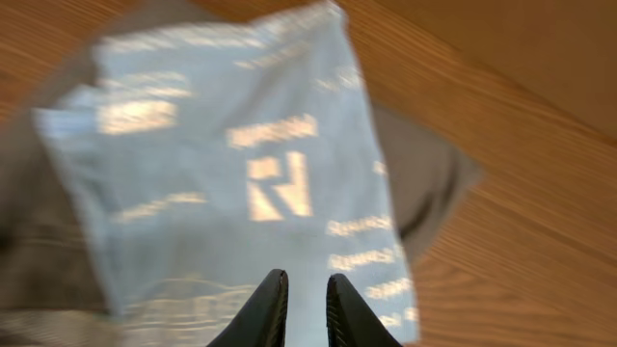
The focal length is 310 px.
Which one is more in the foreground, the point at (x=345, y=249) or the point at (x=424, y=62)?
point at (x=345, y=249)
